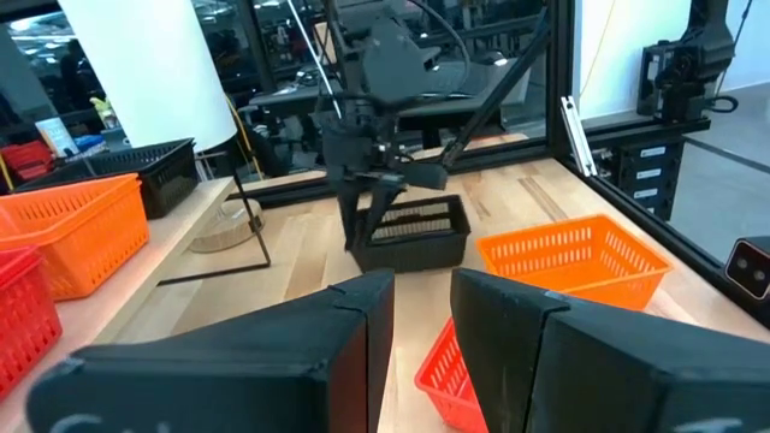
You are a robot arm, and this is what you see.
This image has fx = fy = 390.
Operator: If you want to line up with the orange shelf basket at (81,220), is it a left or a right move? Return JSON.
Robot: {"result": "left"}
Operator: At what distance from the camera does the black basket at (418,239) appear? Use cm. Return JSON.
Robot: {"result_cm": 47.9}
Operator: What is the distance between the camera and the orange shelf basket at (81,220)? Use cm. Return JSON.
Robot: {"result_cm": 28.7}
